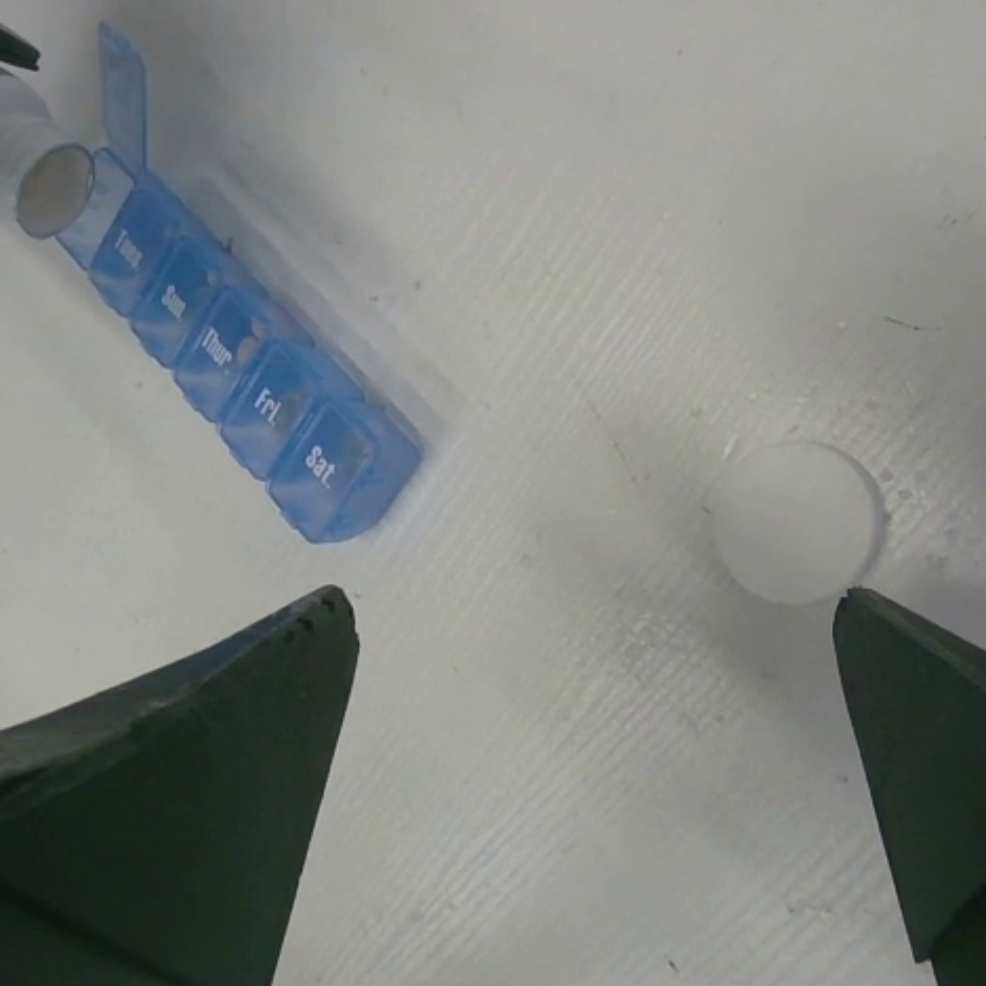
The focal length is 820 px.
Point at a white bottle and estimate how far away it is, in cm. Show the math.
Position in the image: (5, 167)
Endpoints: (10, 74), (10, 223)
Size in pixels = 223 - 74 = 149 px
True size ≈ 4.7 cm
Depth = focal length × true size / size in pixels = 820 × 4.7 / 149 = 25.9 cm
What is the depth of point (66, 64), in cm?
32.8
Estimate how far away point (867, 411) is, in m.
0.197
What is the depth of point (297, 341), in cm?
25.3
